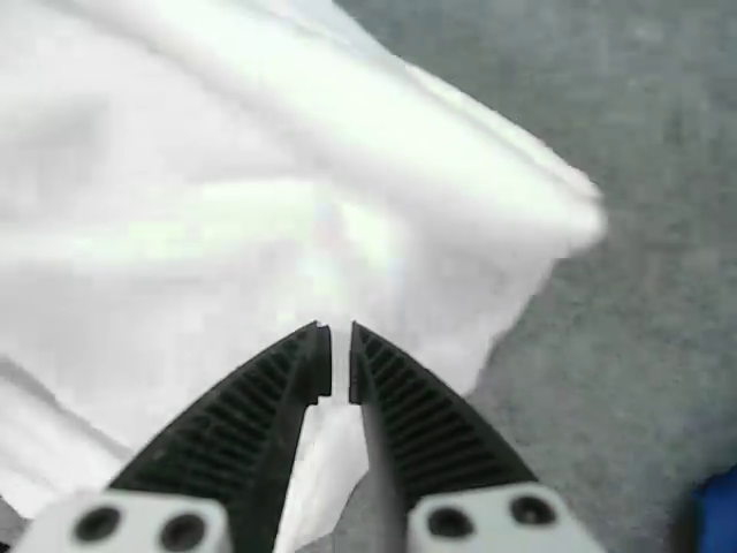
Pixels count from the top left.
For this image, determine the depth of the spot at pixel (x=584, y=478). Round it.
About 20 centimetres
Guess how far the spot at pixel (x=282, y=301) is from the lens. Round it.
About 17 centimetres
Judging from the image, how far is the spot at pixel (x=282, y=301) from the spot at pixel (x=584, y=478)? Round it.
About 14 centimetres
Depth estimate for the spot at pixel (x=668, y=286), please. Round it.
About 16 centimetres
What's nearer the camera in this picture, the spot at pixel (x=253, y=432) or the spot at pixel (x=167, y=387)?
The spot at pixel (x=253, y=432)
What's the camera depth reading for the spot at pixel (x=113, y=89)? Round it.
About 14 centimetres
